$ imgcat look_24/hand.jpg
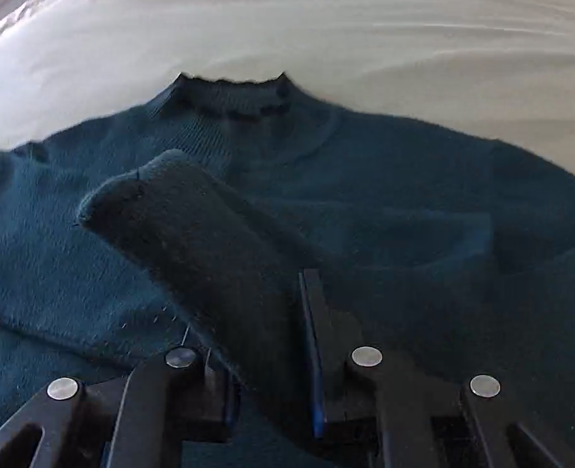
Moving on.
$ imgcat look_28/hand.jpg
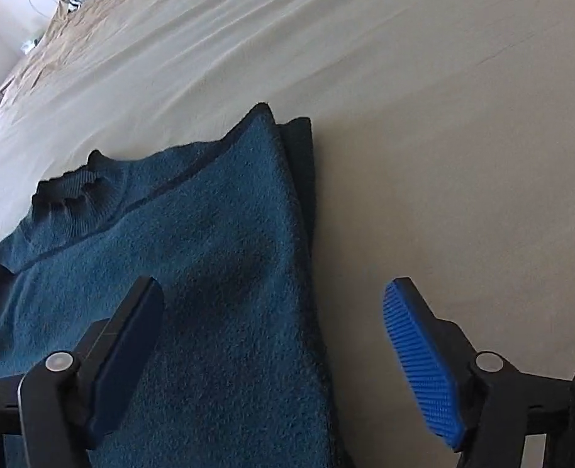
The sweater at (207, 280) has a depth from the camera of 20.7 centimeters.
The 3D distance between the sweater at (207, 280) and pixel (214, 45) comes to 29.4 centimeters.
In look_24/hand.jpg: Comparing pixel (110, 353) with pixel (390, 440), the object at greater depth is pixel (110, 353).
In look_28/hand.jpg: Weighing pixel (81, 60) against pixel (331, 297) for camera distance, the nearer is pixel (331, 297).
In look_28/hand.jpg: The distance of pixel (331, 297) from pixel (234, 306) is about 4.8 centimeters.
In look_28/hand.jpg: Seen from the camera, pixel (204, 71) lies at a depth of 36.3 centimeters.
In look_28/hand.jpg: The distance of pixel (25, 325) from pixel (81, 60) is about 62.3 centimeters.
